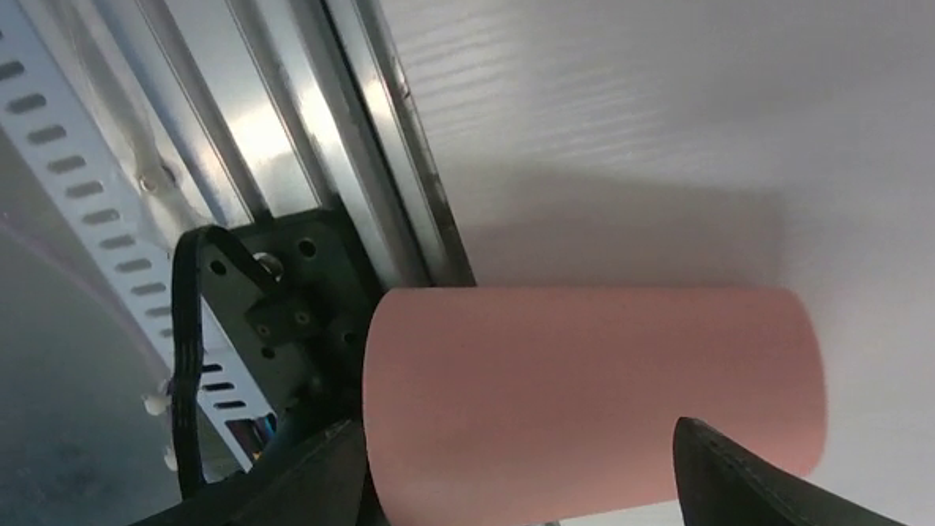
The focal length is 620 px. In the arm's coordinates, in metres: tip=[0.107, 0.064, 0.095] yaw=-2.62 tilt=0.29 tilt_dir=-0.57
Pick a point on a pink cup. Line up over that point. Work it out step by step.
Pink cup: at (585, 402)
Going straight down, the gripper lands at: (524, 400)
Error right in the picture ≈ 0.015 m
Error up in the picture ≈ -0.002 m
Picture right, in the arm's axes = (cos(yaw), sin(yaw)) = (cos(-2.62), sin(-2.62)) = (-0.867, -0.498)
Picture up, in the arm's axes = (-sin(yaw), cos(yaw)) = (0.498, -0.867)
Move = error right × picture right + error up × picture up = 0.015 × (-0.867, -0.498) + (-0.002) × (0.498, -0.867) = (-0.014, -0.006) m
Target = tip + move = (0.107, 0.064) + (-0.014, -0.006) = (0.093, 0.058) m
Length of the move = √((-0.014)² + (-0.006)²) = 0.015 m
Lined up before moving (within 0.02 m)? 0.015 < 0.02, so yes
